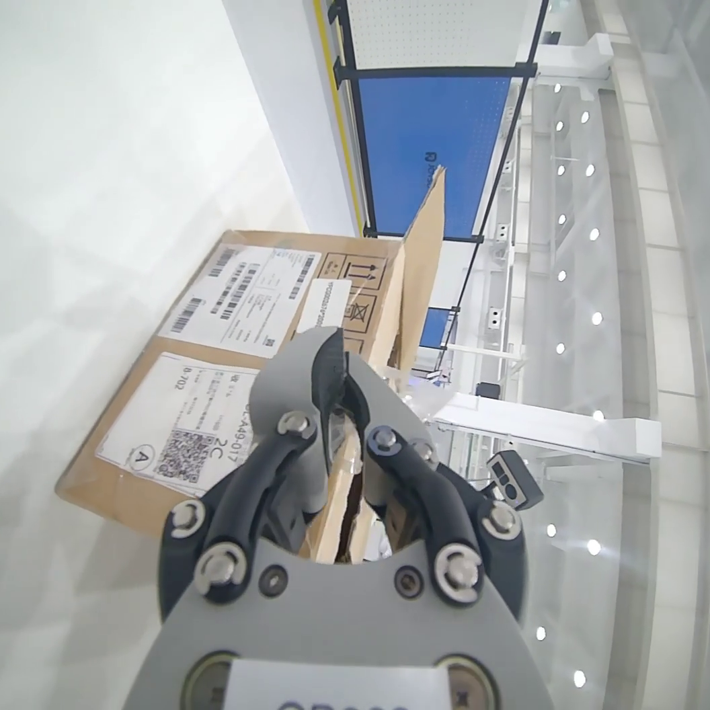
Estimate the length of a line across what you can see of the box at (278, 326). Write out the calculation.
True size ≈ 36.9 cm
Edges: (66, 470), (443, 215)
Apparent size = √((443 - 66)² + (470 - 215)²) = 455 px
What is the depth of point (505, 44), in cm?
161.0
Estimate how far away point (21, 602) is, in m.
0.16
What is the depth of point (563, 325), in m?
5.71
